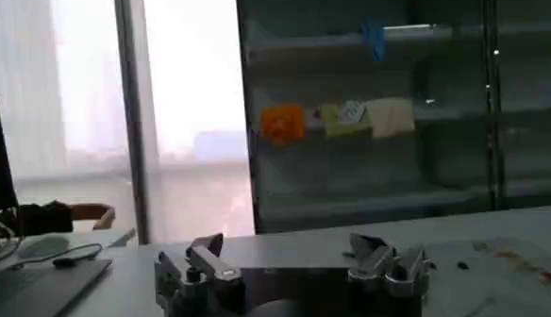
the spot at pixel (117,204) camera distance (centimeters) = 185.3
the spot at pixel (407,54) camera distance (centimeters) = 150.7
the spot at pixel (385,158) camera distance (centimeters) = 166.5
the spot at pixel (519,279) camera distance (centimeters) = 41.6
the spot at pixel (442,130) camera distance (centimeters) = 150.9
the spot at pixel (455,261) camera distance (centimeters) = 49.0
